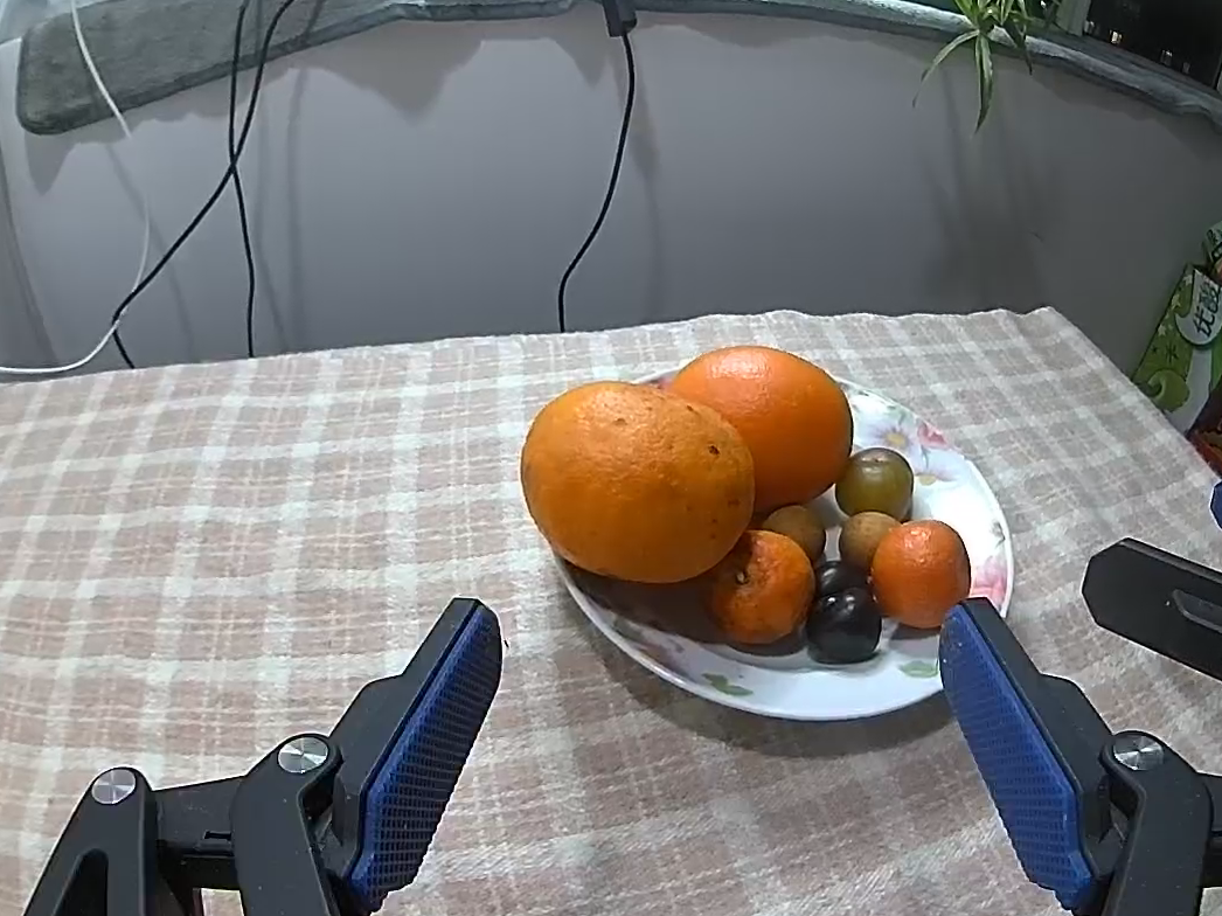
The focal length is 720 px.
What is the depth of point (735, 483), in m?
0.21
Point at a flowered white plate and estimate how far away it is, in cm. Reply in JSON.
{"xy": [859, 689], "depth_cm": 21.3}
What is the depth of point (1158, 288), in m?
0.75
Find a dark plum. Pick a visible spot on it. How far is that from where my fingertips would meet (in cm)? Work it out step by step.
Where the fingertips would meet: pixel (718, 606), depth: about 13.1 cm
Dark plum: pixel (844, 625), depth: about 22.8 cm
Forward = object depth - fingertip depth = 22.8 - 13.1 = 9.7 cm
Right of the fingertips: about 4.1 cm
Down from the fingertips: about 3.3 cm
Total distance = sqrt(forward^2 + right^2 + down^2) = sqrt(9.7^2 + 4.1^2 + 3.3^2) = 11.0 cm
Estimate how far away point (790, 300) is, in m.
0.62
